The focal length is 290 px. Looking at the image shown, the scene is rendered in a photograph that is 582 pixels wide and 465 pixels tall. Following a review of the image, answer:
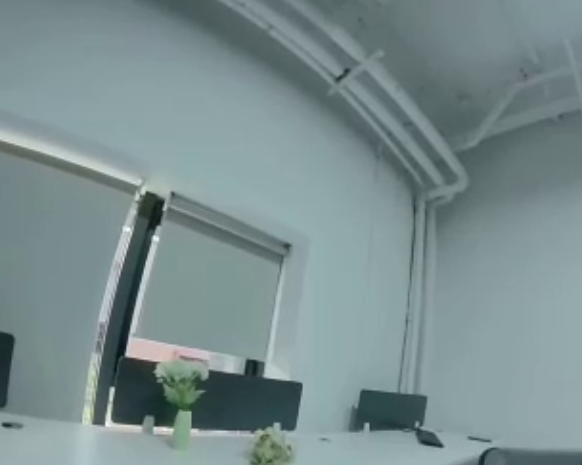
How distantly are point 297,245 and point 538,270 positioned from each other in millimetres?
1705

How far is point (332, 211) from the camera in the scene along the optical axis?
5.725ft

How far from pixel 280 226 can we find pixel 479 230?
1704 mm

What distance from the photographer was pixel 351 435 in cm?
122.4

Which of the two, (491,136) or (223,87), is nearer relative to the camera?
(223,87)

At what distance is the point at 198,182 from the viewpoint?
1.263 m

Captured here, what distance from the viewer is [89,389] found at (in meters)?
0.852

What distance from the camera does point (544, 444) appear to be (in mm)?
1099

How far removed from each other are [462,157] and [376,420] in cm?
245.0

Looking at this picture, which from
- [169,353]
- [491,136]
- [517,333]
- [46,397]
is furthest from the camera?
[491,136]

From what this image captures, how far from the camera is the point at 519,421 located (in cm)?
128.7

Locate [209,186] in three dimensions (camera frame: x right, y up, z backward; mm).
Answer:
(-351, 209, -1292)

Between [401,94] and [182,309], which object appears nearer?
[182,309]

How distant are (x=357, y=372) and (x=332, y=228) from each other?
87.1 cm

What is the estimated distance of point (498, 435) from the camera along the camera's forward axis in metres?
1.331

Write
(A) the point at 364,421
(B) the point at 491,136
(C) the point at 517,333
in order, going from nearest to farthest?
(A) the point at 364,421 → (C) the point at 517,333 → (B) the point at 491,136

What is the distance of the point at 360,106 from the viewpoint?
1.920m

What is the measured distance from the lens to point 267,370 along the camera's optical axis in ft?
4.566

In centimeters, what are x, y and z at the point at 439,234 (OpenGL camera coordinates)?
(128.8, 3.8, -242.4)

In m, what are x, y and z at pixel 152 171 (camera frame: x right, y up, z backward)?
(-0.569, 0.277, -1.197)

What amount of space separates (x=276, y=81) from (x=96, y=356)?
1718 millimetres

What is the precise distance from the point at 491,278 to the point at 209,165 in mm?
2036

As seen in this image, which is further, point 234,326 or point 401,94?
point 401,94
